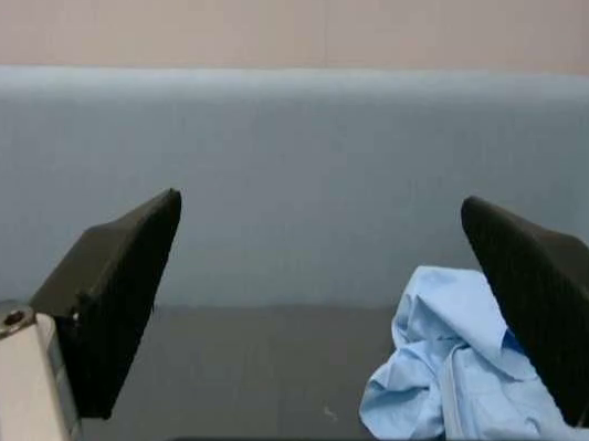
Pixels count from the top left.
Is the surface at [435, 302] in front of the surface at [567, 72], as seen from the camera? -> Yes
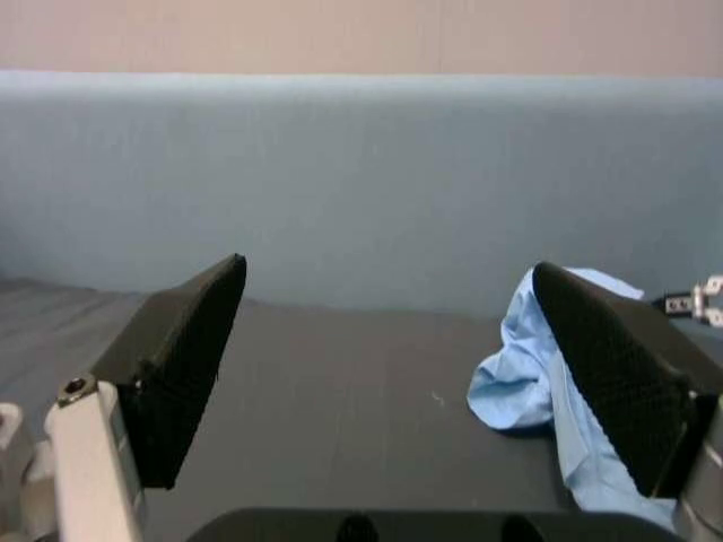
Is the surface at [416, 394] in front of the surface at [320, 234], as seen from the camera? -> Yes
